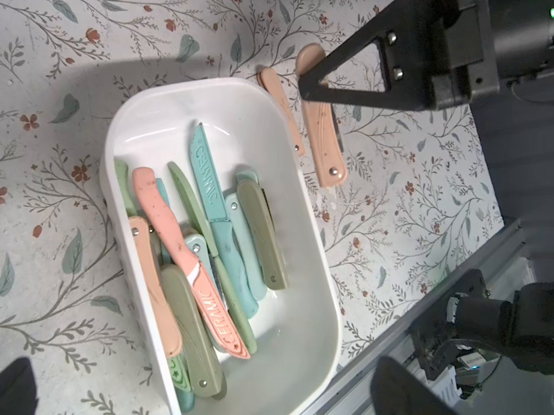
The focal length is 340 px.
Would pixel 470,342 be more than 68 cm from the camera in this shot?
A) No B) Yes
A
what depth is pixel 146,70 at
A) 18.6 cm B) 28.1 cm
B
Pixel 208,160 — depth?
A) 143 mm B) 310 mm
B
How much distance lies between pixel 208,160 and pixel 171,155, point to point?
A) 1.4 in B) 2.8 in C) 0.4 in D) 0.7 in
A
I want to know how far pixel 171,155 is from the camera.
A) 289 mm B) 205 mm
A
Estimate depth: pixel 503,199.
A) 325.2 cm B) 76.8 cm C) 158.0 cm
B
